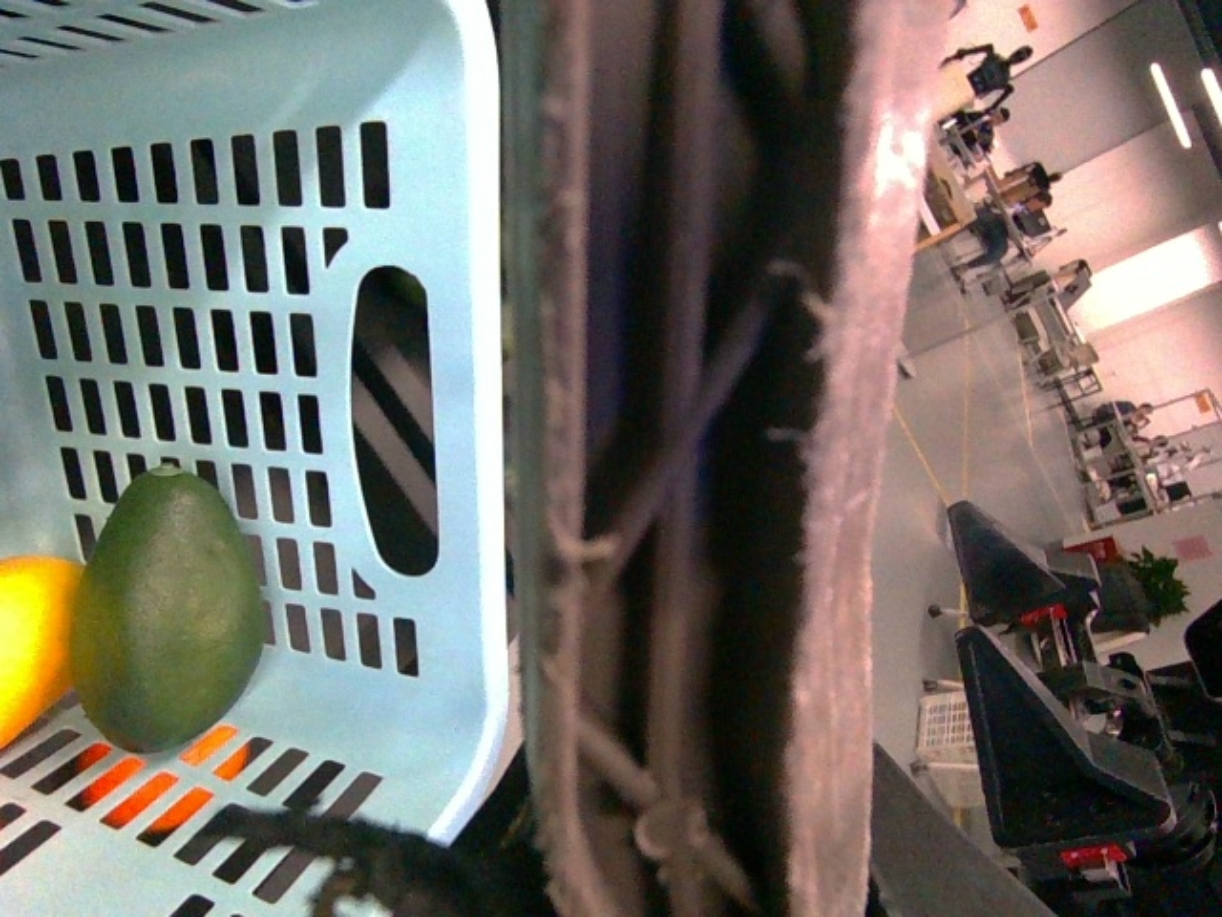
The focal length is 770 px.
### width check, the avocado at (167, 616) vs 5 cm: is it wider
yes

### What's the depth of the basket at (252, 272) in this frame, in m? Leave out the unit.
0.262

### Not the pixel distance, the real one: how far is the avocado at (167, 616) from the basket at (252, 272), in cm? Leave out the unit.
12.1

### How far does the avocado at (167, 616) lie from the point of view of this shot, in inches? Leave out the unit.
10.1

